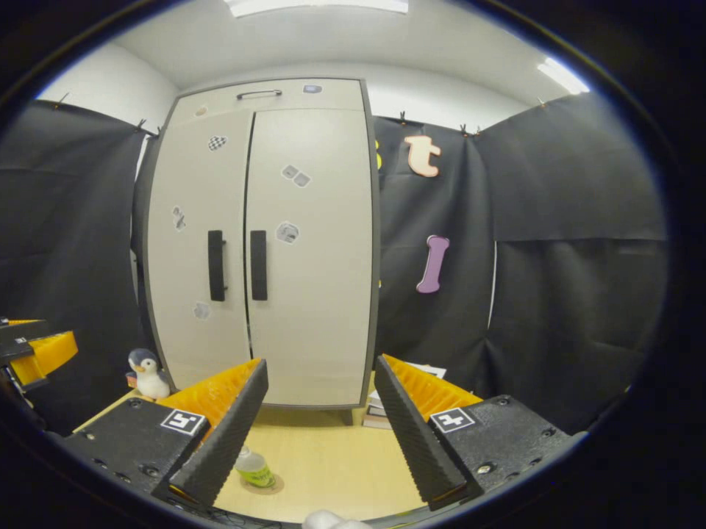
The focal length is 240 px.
For this image, determine the depth of the penguin plush at column 146, row 373. Use millimeters. About 450 millimetres.
the beige cabinet at column 284, row 242 further than 220 millimetres from cam Yes.
the depth at the point at column 350, row 164? Use millimeters. About 439 millimetres.
How far from the penguin plush at column 146, row 373 is the point at column 189, row 245? Use millimeters. About 552 millimetres.
At what distance from the camera does the point at column 301, row 156 appear? Use millimeters. About 418 millimetres.
If I drew a straight line from the beige cabinet at column 284, row 242 to the point at column 261, row 95, how long would it be? Use millimeters. About 422 millimetres.
depth of the point at column 225, row 238
Use millimeters. About 405 millimetres.
